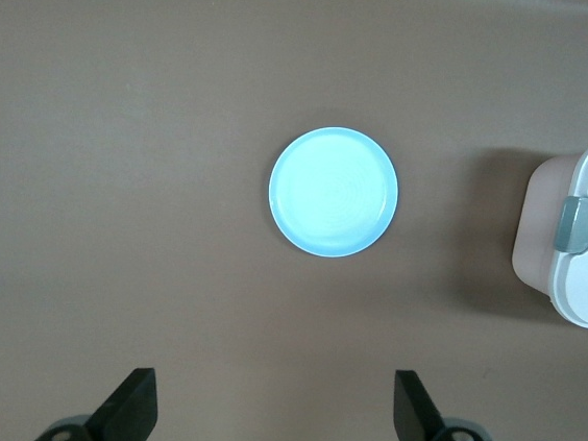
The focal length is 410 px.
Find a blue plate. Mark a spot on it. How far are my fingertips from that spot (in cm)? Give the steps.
Where the fingertips would meet: pixel (275, 392), depth ≈ 16.4 cm
Blue plate: pixel (335, 192), depth ≈ 59.4 cm
Forward = object depth − fingertip depth = 59.4 − 16.4 = 43.0 cm
Right of the fingertips ≈ 6.1 cm
Down from the fingertips ≈ -13.2 cm
Straight-line distance = √(forward² + right² + down²) = √(43.0² + 6.1² + (-13.2)²) = 45.4 cm
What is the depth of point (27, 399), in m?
0.623
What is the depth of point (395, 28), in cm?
57.2
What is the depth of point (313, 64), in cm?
57.4
